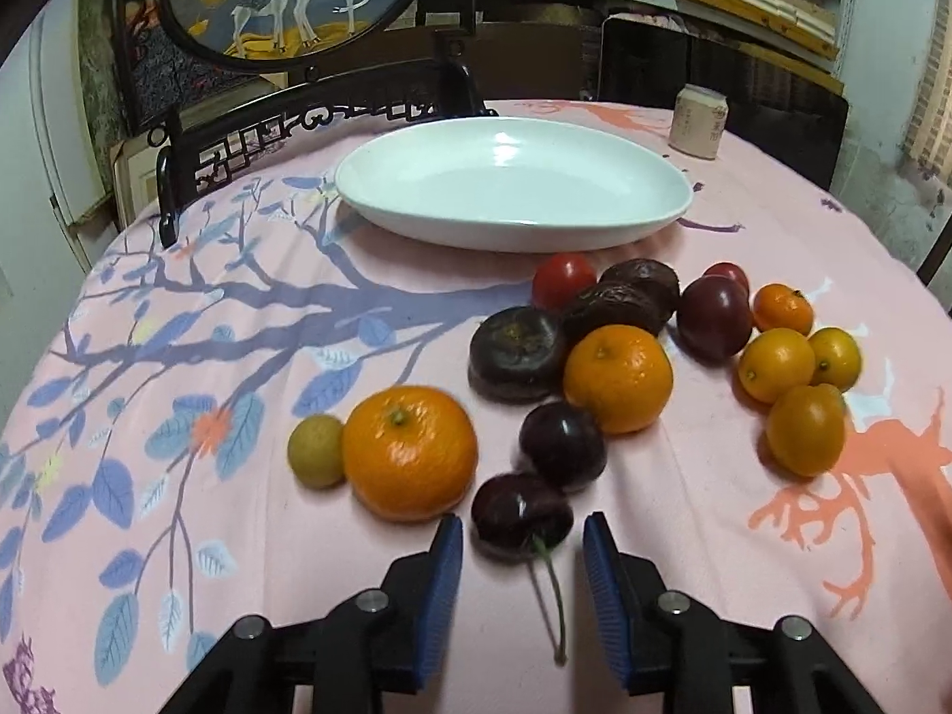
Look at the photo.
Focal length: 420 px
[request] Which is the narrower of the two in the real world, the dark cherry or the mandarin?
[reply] the dark cherry
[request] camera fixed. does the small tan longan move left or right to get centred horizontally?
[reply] right
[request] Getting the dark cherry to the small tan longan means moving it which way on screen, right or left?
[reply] left
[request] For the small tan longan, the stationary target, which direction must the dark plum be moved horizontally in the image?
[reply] left
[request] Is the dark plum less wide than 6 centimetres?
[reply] yes
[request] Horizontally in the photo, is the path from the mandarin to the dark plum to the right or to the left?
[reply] right
